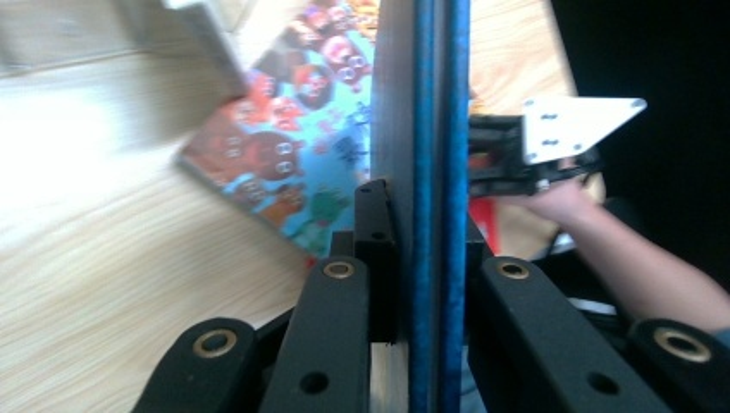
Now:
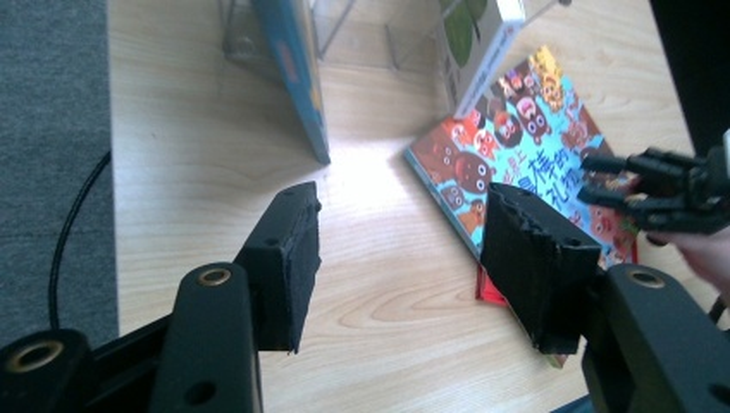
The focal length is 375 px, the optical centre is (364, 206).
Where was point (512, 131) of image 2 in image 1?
[321, 86]
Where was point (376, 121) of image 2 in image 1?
[133, 124]
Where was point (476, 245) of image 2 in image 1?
[290, 236]
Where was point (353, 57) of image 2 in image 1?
[74, 45]
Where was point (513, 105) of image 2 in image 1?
[318, 52]
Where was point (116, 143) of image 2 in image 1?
out of view
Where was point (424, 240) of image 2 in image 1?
[233, 244]
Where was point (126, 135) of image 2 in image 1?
out of view
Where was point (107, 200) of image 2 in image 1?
out of view
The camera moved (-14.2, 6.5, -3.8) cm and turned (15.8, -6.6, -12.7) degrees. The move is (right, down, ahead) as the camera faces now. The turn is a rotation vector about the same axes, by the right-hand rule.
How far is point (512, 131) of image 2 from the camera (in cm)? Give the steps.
Match in image 1: (321, 86)
Lens distortion: small
With the camera's turn undone = (321, 86) rotated by (-15.8, 6.6, 12.7) degrees = (380, 191)
Parallax in x = 380 - 512 = -132 px
Pixels from centre = 380 - 364 = 16 px
Depth = (focal length * move right - pixels from centre * move ahead) / parallax = (375 * (-14.2) - 16 * (-3.8)) / (-132) = (-5325 - (-60.8)) / (-132) = -5264.2 / (-132) = 39.9 cm
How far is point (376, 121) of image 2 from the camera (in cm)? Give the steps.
Match in image 1: (133, 124)
Lens distortion: small
With the camera's turn undone = (133, 124) rotated by (-15.8, 6.6, 12.7) degrees = (206, 190)
Parallax in x = 206 - 376 = -170 px
Pixels from centre = 206 - 364 = -158 px
Depth = (focal length * move right - pixels from centre * move ahead) / parallax = (375 * (-14.2) - (-158) * (-3.8)) / (-170) = (-5325 - 600.4) / (-170) = -5925.4 / (-170) = 34.9 cm
